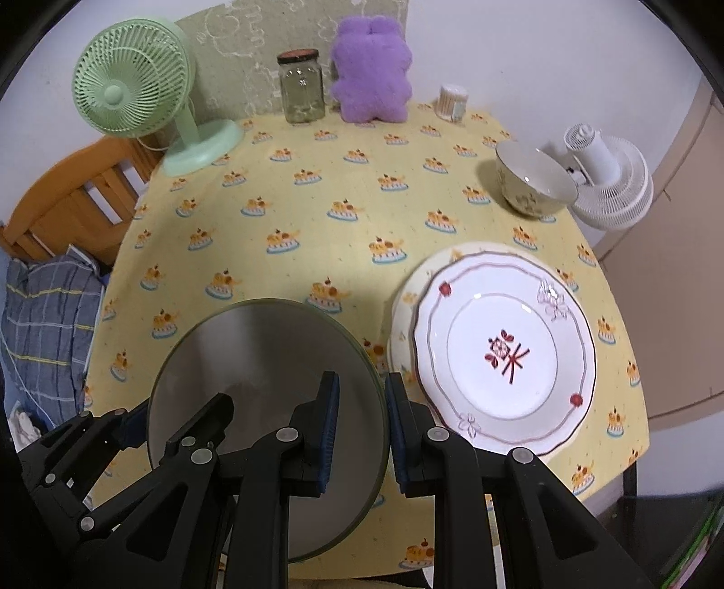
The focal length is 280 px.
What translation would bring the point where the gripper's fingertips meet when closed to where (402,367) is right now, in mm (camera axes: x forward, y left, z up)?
(67, -30, -4)

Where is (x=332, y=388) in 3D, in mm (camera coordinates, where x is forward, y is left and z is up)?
(105, 11, -30)

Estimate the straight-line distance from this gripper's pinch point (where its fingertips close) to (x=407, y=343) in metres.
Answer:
0.081

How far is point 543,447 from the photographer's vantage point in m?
0.155

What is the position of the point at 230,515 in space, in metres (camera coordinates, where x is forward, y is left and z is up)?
(0.063, 0.041, -0.064)

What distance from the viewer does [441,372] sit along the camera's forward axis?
19.5 cm

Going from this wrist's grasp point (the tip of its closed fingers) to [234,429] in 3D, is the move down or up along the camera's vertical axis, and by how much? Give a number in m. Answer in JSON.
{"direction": "down", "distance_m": 0.033}

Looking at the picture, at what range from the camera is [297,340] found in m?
0.135

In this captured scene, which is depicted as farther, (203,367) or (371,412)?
(203,367)

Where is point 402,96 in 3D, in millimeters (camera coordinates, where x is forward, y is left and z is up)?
(371, -74, 365)

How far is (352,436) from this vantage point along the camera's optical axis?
11.6 cm

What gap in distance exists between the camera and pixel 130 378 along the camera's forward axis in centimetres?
22.5

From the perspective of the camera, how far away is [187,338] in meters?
0.129

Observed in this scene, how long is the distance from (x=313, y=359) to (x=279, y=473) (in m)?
0.074

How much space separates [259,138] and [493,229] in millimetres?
406

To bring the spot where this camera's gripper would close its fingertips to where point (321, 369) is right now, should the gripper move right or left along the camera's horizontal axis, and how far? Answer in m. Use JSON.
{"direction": "left", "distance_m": 0.020}

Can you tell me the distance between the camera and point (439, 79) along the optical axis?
419mm

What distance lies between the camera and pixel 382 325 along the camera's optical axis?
0.255 m

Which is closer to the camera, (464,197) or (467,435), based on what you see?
(467,435)

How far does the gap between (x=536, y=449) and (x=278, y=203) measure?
0.372 m

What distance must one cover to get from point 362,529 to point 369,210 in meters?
0.330

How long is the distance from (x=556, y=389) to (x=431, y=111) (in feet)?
1.769

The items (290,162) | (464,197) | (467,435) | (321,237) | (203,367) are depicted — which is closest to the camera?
(203,367)

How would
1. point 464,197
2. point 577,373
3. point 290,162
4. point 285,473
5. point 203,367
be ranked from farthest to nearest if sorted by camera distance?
point 290,162, point 464,197, point 577,373, point 203,367, point 285,473

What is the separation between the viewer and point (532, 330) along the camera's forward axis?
225mm

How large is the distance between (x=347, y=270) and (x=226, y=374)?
0.172 m

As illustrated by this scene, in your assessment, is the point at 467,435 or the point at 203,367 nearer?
the point at 203,367
